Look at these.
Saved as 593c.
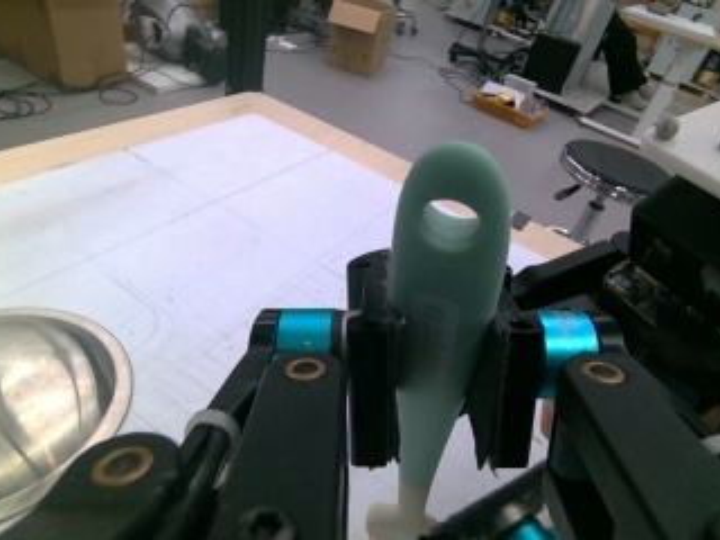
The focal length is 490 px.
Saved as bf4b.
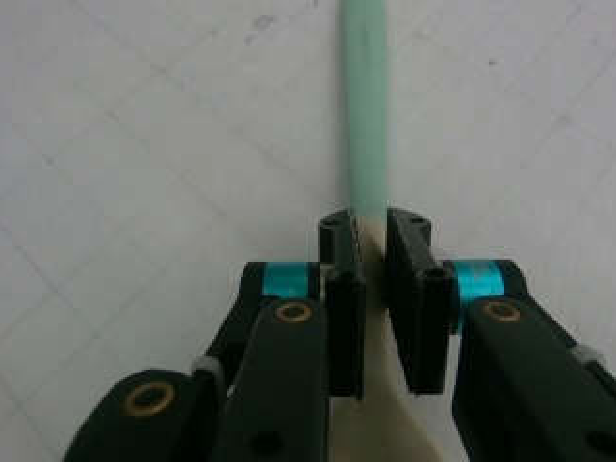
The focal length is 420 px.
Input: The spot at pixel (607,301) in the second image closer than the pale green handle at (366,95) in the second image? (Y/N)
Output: Y
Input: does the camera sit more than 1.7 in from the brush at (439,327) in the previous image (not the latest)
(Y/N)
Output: Y
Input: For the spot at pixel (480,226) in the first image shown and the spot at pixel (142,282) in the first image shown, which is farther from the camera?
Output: spot at pixel (142,282) in the first image shown
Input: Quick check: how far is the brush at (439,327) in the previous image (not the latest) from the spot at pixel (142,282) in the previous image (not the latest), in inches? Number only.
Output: 14
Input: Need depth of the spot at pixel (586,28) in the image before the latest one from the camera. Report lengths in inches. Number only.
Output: 119
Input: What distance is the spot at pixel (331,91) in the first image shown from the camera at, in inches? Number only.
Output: 101
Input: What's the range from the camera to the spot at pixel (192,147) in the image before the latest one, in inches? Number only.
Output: 22
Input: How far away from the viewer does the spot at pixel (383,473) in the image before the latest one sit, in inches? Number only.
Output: 12
